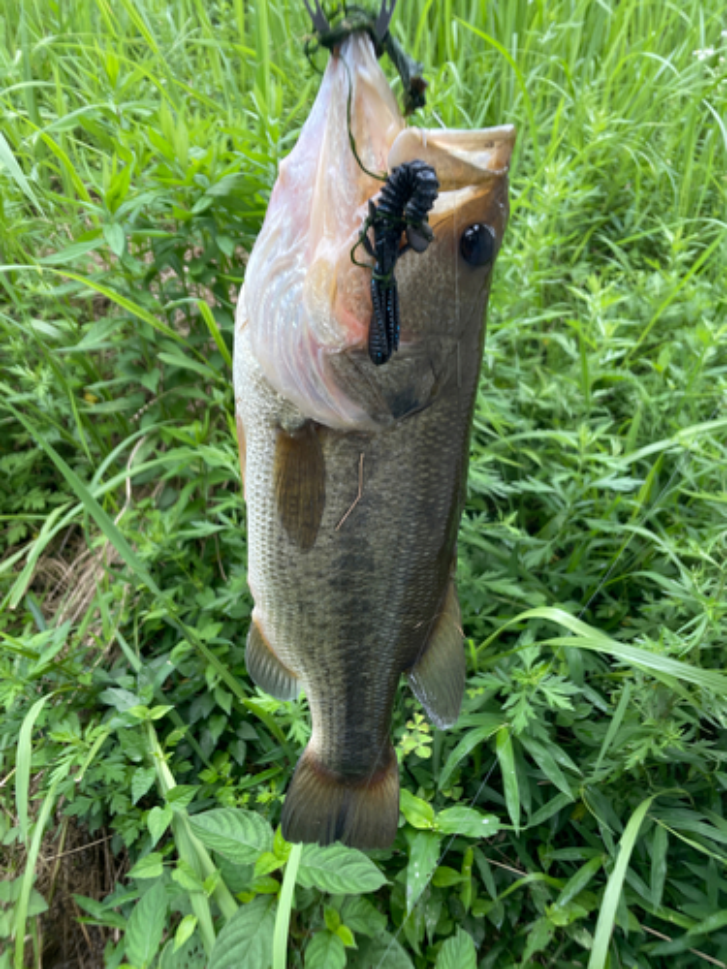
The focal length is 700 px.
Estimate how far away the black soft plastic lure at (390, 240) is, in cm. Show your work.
Endpoints: (431, 166), (371, 360)
Physical size ≈ 8.6 cm
Size in pixels = √((431 - 371)² + (360 - 166)²) = 203 px
Distance from the camera = focal length · physical size / size in pixels = 700 · 8.6 / 203 = 29.7 cm
